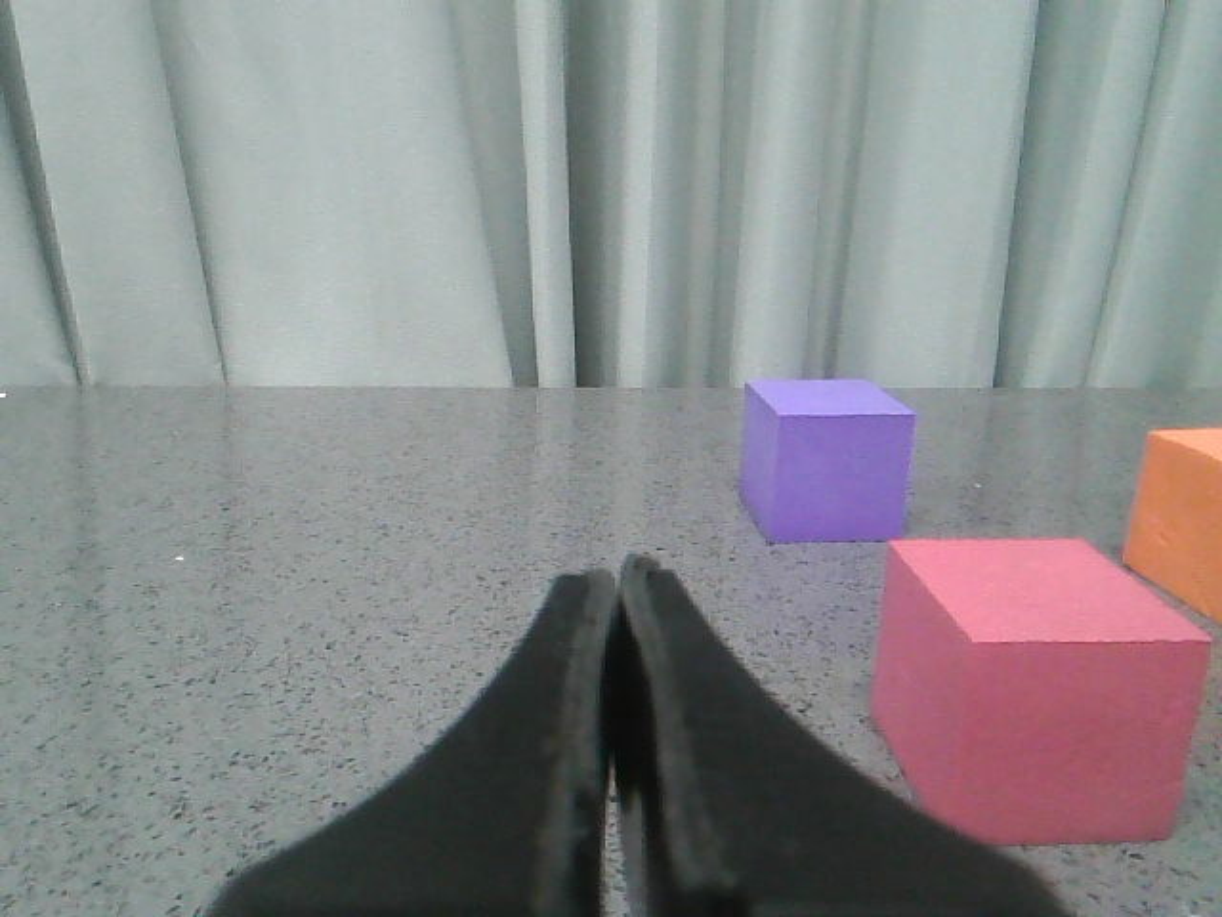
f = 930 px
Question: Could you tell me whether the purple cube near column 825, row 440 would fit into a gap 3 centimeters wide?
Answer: No.

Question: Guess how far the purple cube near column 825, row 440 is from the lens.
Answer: 0.405 meters.

